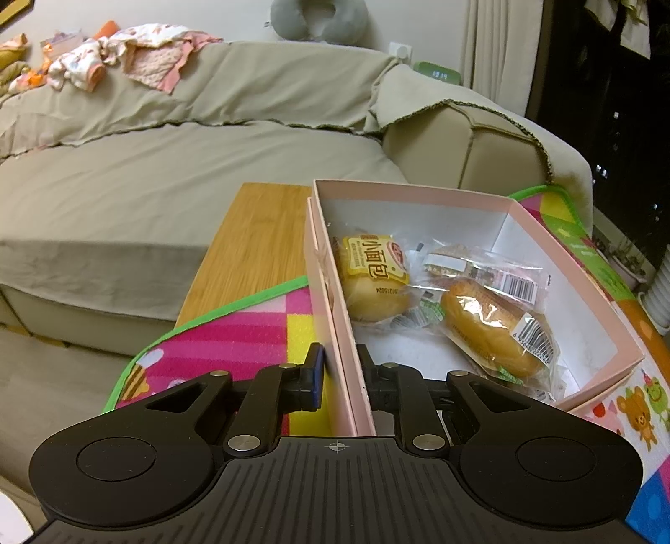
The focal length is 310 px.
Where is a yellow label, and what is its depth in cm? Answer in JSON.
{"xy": [377, 257], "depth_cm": 20.4}
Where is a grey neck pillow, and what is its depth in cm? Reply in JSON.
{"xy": [345, 27], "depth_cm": 76.8}
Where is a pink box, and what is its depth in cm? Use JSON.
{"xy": [599, 350], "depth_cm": 15.3}
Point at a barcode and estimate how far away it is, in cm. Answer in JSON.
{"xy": [524, 289], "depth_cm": 19.8}
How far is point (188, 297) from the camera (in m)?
0.221
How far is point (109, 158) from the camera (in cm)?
57.8
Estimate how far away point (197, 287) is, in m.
0.230
